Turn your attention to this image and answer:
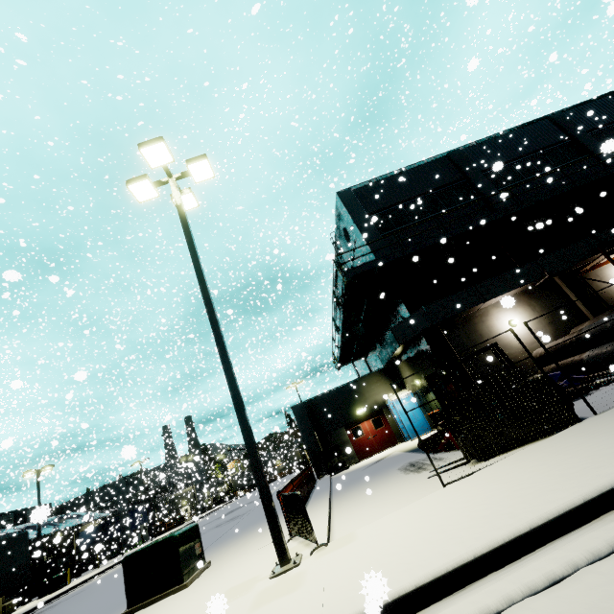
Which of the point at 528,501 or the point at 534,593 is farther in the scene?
the point at 528,501

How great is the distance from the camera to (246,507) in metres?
27.2

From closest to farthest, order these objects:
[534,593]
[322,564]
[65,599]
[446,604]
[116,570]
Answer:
[534,593] < [446,604] < [322,564] < [65,599] < [116,570]

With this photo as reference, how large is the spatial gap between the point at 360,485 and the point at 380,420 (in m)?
11.2

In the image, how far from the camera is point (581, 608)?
2.25 metres

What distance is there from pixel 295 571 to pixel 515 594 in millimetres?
3396

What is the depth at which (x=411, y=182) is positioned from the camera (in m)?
19.9

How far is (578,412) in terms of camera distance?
7.55m

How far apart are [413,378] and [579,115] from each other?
21632 millimetres

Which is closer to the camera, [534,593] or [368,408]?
[534,593]

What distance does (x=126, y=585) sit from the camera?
6.99m

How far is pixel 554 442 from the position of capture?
5406 mm

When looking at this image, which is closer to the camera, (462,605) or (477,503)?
(462,605)

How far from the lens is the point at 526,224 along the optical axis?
1742 centimetres

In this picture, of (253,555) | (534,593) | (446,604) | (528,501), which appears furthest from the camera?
(253,555)

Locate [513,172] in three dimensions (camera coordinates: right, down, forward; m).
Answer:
(13.35, -8.71, 19.83)

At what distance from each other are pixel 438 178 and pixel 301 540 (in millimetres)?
20732

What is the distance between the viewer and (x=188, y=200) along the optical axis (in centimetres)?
996

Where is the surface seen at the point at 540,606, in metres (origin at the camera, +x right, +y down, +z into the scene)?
(1.85, 2.37, 2.43)

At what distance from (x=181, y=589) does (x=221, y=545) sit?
14.3 feet

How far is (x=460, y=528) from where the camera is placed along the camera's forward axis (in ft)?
12.2

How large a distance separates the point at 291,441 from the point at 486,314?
233 ft

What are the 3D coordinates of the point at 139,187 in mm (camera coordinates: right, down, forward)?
(-4874, -3477, 8938)
